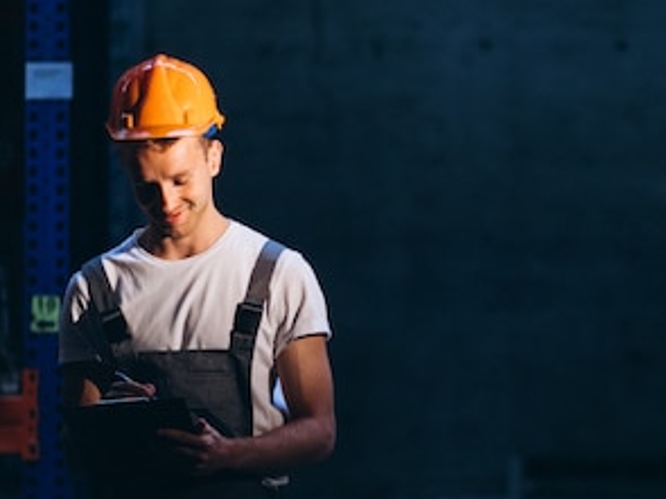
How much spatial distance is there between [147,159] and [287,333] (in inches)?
19.0

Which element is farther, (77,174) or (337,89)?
(337,89)

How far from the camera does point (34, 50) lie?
23.3 ft

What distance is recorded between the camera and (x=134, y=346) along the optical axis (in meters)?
4.49

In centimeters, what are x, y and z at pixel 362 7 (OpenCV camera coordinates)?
(17, -138, 1189)

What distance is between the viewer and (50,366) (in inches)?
283

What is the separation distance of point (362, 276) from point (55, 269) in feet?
15.9

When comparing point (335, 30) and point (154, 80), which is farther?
point (335, 30)

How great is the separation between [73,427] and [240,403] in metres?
0.36

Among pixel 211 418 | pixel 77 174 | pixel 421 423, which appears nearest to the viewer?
pixel 211 418

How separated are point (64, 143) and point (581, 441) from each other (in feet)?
17.6

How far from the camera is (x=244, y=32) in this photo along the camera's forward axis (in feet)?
38.9

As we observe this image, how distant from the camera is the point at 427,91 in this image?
1190 cm

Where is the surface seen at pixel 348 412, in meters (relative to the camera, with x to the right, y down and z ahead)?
(0.09, 0.92, 11.68)

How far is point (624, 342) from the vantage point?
464 inches

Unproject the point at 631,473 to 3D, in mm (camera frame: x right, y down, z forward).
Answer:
(1537, 1152, 10642)

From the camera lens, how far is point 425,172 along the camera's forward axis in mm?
11867

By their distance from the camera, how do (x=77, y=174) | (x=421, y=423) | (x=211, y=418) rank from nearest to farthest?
(x=211, y=418), (x=77, y=174), (x=421, y=423)

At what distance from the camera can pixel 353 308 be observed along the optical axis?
1178 centimetres

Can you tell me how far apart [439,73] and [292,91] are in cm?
85

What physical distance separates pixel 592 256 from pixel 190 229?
757 cm

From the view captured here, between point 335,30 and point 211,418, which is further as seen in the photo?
point 335,30

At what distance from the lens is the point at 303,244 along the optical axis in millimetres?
11748
